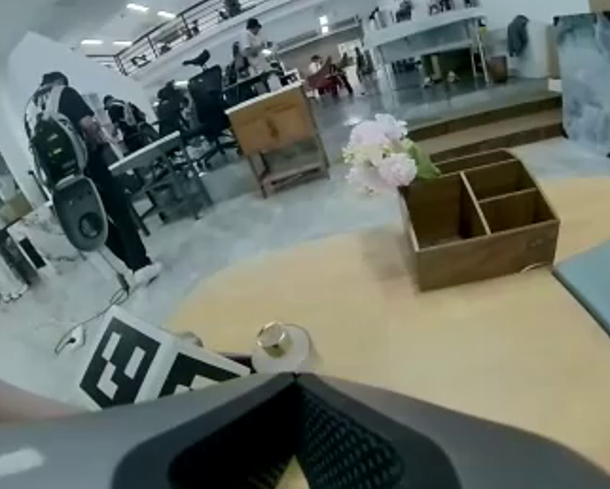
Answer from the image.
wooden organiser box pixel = x=478, y=213
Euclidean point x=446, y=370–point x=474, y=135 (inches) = 76.6
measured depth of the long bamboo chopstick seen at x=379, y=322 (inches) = Not visible.
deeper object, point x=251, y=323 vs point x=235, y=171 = point x=235, y=171
